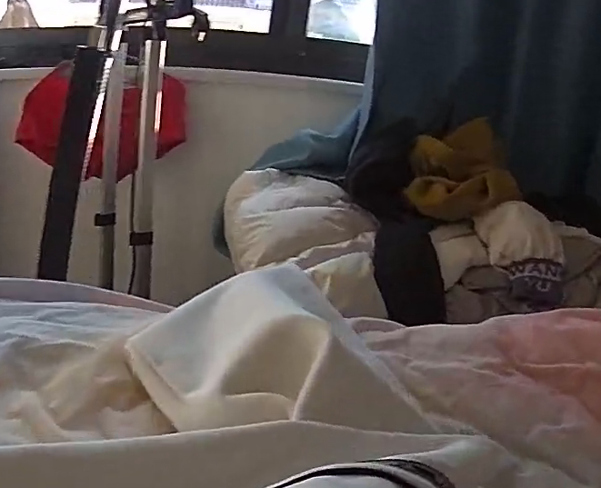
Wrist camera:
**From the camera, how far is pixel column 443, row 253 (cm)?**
120 cm

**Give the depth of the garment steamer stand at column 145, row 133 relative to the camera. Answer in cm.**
132 cm

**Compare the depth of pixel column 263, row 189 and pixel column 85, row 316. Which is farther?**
Pixel column 263, row 189

